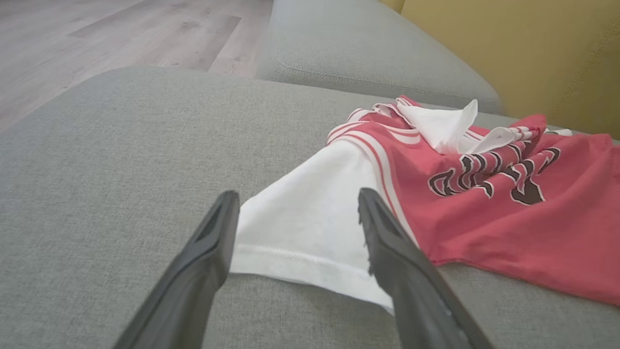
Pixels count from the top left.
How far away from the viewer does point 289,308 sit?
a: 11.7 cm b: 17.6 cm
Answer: b: 17.6 cm
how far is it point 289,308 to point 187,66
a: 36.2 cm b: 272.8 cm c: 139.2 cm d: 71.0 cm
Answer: c: 139.2 cm
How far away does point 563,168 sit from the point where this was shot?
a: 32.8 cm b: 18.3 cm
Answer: a: 32.8 cm
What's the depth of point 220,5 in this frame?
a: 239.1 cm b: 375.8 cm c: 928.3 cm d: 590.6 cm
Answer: a: 239.1 cm
